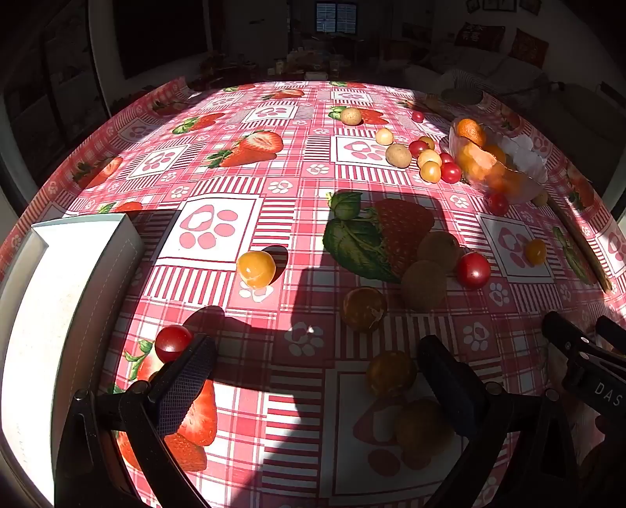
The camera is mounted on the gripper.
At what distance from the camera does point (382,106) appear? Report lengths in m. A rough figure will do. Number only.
0.33
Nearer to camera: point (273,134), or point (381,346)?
point (381,346)
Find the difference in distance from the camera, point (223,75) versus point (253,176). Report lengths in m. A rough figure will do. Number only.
2.06
